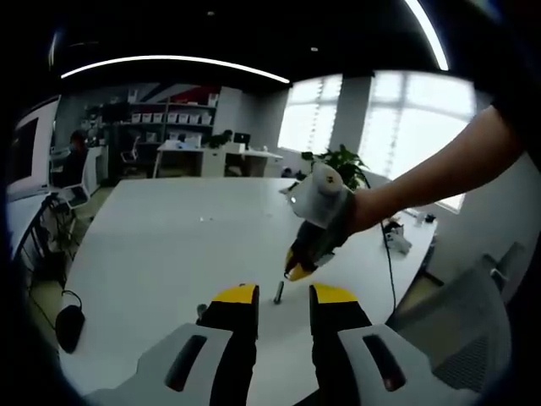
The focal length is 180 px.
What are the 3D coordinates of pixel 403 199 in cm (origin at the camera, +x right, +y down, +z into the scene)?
(18.5, -1.0, 22.7)

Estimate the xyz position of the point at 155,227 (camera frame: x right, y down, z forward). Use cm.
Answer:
(-40.9, 6.9, 47.2)

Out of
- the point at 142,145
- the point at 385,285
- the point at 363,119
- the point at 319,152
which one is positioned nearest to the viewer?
the point at 385,285

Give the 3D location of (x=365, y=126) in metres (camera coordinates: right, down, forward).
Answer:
(1.249, -1.190, 2.285)

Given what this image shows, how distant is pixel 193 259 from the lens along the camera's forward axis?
397 millimetres

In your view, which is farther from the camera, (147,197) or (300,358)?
(147,197)

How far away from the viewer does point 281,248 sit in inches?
20.95

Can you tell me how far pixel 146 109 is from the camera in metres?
3.285

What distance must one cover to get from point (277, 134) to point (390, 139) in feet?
9.411

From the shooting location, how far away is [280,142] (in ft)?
13.496

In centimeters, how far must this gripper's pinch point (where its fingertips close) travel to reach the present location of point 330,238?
14.2

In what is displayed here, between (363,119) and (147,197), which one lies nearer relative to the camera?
(147,197)

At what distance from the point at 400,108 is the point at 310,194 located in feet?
8.695

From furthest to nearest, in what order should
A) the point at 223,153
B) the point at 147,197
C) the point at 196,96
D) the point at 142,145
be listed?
1. the point at 196,96
2. the point at 142,145
3. the point at 223,153
4. the point at 147,197

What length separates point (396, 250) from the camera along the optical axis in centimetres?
63.4

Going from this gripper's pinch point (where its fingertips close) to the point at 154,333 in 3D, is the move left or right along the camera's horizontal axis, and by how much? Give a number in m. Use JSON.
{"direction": "left", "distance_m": 0.214}

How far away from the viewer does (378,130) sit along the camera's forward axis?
2.166 m

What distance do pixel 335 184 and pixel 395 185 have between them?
4.61 inches

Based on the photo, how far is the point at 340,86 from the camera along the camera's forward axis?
8.214 feet

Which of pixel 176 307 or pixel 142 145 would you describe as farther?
pixel 142 145

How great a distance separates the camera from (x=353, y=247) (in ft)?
2.012

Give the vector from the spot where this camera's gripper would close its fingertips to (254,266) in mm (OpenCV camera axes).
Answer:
(-67, 102, 308)

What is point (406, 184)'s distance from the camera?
0.736 feet

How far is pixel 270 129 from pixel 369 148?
113.80 inches

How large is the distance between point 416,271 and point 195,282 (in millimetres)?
712

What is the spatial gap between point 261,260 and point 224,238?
14.1cm

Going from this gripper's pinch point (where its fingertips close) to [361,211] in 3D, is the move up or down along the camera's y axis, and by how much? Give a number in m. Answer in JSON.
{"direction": "up", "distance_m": 0.042}
